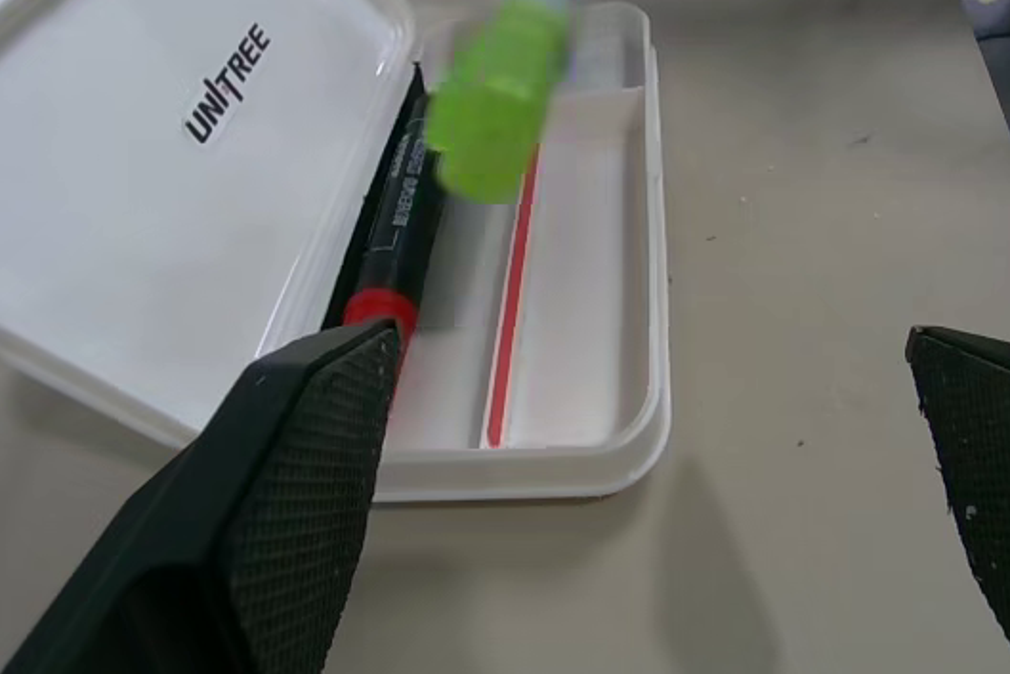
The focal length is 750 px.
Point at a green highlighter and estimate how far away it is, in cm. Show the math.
Position in the image: (489, 104)
Opposite edges: (478, 35), (565, 64)
Apparent size = sqrt((565 - 478)^2 + (64 - 35)^2) = 92 px
Actual size ≈ 1.8 cm
Depth = focal length * actual size / apparent size = 750 * 1.8 / 92 = 14.7 cm
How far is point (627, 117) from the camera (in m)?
0.254
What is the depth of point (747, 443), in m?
0.177
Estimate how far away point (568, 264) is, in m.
0.223
